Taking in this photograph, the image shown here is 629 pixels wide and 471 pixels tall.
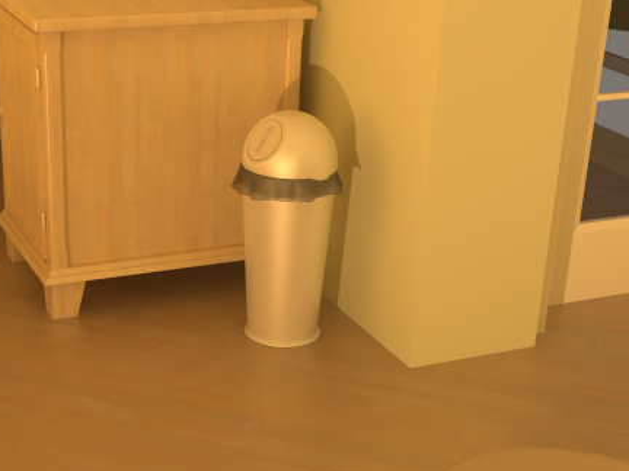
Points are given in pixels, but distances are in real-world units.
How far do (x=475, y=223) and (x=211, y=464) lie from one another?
821 mm

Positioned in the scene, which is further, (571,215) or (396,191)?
(571,215)

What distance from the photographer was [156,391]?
9.03 feet

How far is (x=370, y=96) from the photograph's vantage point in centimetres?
295

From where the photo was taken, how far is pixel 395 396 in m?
2.79

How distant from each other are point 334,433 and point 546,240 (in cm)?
72

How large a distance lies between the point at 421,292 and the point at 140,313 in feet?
2.34

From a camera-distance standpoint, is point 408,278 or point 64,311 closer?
point 408,278

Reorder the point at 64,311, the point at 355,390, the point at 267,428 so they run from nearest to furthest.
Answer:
the point at 267,428 → the point at 355,390 → the point at 64,311

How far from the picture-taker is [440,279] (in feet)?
9.43

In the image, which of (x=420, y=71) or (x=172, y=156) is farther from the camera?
(x=172, y=156)

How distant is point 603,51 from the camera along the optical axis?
3.11 meters

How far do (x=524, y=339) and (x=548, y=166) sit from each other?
43cm

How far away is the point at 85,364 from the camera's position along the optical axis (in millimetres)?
2856

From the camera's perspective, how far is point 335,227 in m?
3.19

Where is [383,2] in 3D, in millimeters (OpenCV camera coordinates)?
(149, -505, 2852)

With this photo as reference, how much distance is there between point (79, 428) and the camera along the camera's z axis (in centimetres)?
259

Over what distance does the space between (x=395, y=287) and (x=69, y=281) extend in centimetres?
77

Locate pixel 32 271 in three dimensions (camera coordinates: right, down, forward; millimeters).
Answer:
(-733, 93, 3341)

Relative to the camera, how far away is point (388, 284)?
2.97 m

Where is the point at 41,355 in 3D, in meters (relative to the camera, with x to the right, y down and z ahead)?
(-0.62, 0.27, 2.89)

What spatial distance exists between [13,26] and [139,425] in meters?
1.02

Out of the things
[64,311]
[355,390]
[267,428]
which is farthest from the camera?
[64,311]
